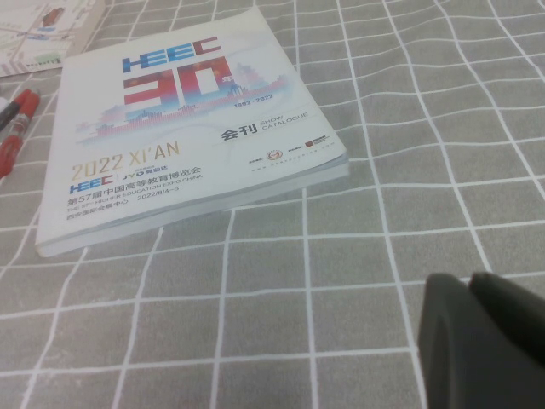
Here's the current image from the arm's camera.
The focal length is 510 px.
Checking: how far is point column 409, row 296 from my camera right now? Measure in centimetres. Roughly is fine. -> I'd estimate 26 cm.
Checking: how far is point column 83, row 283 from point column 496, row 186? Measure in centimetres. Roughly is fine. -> Best guess: 25 cm.
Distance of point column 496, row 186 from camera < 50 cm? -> Yep.
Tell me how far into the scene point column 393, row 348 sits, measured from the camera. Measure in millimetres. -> The depth is 235 mm.
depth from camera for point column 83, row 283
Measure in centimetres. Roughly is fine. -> 30 cm or so.
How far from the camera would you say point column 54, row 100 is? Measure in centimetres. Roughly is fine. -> About 48 cm.
